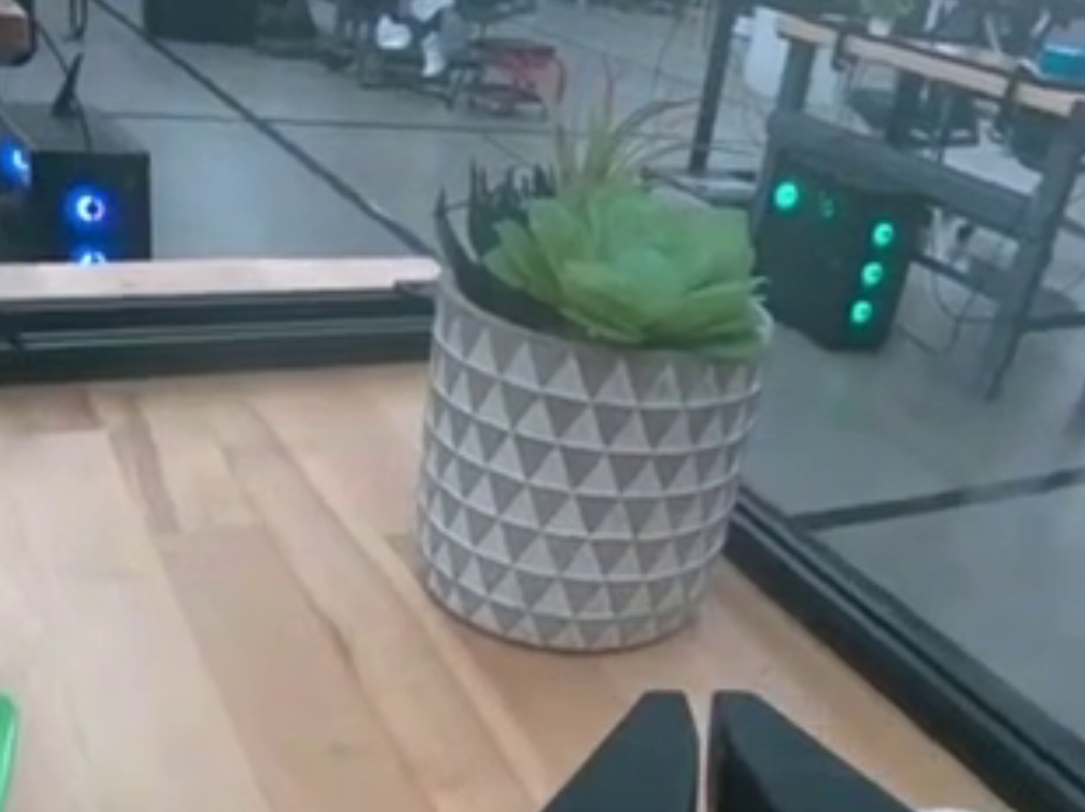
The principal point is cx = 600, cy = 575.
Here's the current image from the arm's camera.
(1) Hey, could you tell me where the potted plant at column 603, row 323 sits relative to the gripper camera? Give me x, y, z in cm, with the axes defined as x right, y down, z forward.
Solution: 0.3, -8.3, 38.6
